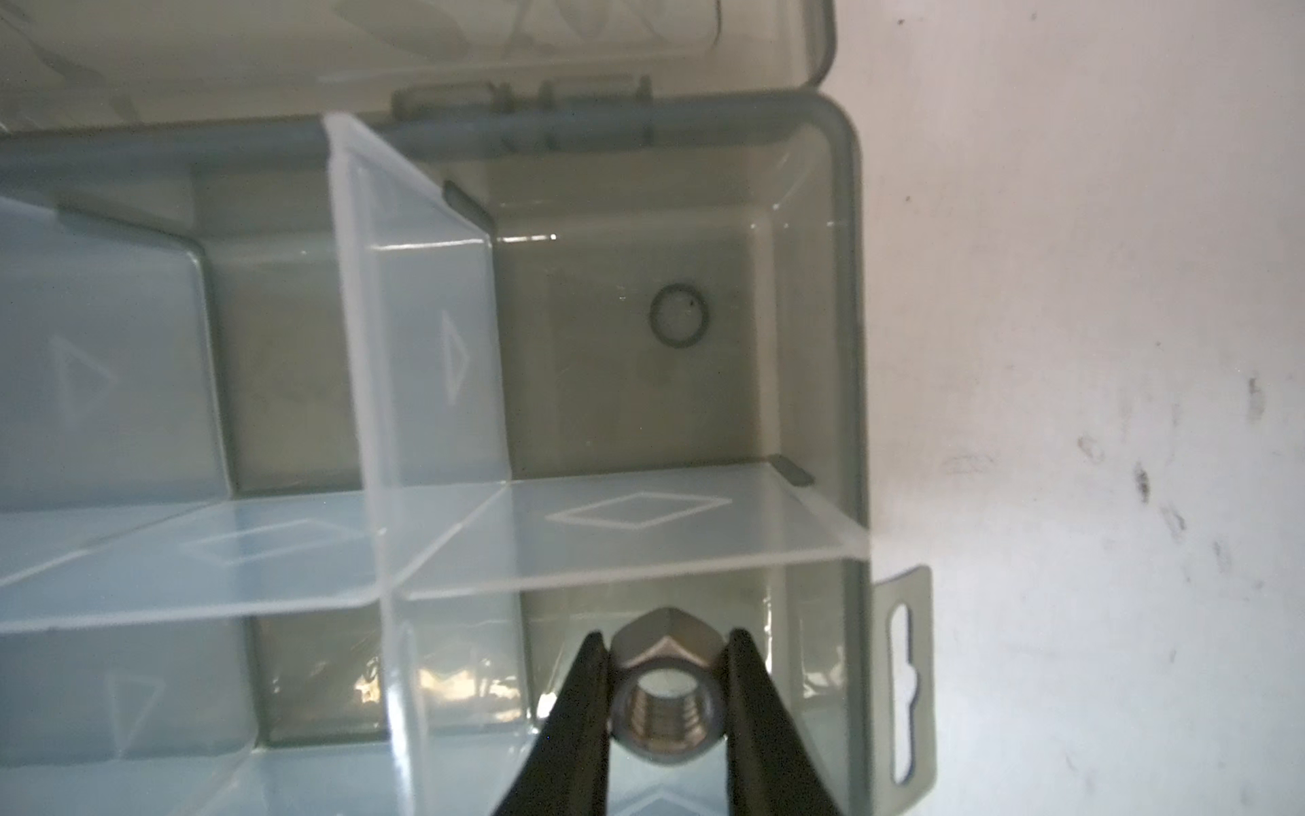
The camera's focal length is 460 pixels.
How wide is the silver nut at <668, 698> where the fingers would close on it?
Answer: 20mm.
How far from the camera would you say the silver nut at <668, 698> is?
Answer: 90mm.
